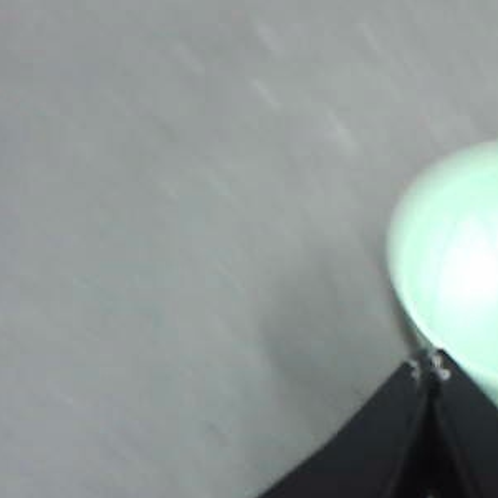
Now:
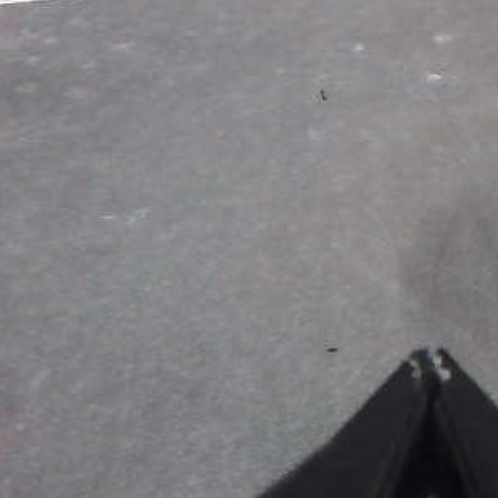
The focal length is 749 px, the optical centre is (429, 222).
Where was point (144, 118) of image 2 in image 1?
[0, 182]
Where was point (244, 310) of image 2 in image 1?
[136, 400]
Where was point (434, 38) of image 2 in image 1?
[269, 49]
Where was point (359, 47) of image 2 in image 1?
[198, 65]
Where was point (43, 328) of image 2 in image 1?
out of view
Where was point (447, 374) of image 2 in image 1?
on the gripper
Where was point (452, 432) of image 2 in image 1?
on the gripper
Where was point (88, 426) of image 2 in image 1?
out of view
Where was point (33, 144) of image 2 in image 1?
out of view
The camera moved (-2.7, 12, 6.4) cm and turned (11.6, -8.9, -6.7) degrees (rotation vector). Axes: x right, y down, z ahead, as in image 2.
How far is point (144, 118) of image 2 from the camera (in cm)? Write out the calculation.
In image 1: (0, 182)
Lens distortion: small
With the camera's turn undone = (0, 182) rotated by (-11.6, 8.9, 6.7) degrees = (140, 292)
Parallax in y = 292 - 118 = 174 px
Pixels from centre = 292 - 222 = 70 px
Depth = (focal length * move down - pixels from centre * move ahead) / parallax = (749 * 12 - 70 * 6.4) / 174 = (8988 - 448) / 174 = 8540 / 174 = 49.1 cm
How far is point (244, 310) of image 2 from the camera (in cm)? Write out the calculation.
In image 1: (136, 400)
Lens distortion: small
With the camera's turn undone = (136, 400) rotated by (-11.6, 8.9, 6.7) degrees = (221, 526)
Parallax in y = 526 - 310 = 216 px
Pixels from centre = 526 - 222 = 304 px
Depth = (focal length * move down - pixels from centre * move ahead) / parallax = (749 * 12 - 304 * 6.4) / 216 = (8988 - 1945.6) / 216 = 7042.4 / 216 = 32.6 cm
